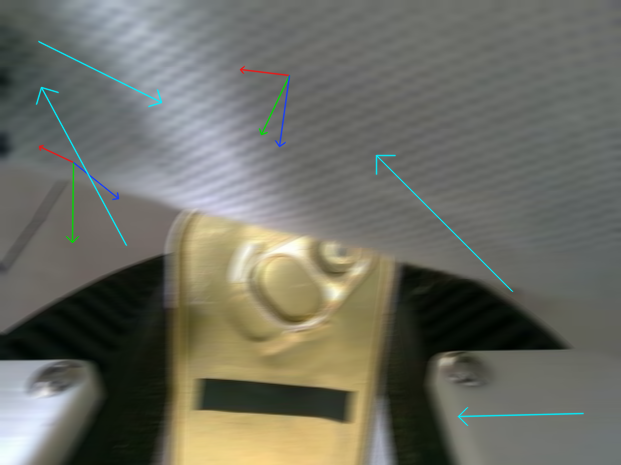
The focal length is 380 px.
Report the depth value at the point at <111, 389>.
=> 6.8 centimetres.
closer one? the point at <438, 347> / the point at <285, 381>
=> The point at <438, 347>.
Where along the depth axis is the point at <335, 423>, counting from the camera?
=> 10.0 centimetres.
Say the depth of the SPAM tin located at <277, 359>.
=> 9.7 centimetres.
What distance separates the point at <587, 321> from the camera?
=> 22.4 centimetres.
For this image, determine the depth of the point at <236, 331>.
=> 9.6 centimetres.
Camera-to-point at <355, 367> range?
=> 9.7 centimetres.
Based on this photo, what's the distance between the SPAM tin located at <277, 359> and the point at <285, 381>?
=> 0.6 centimetres.
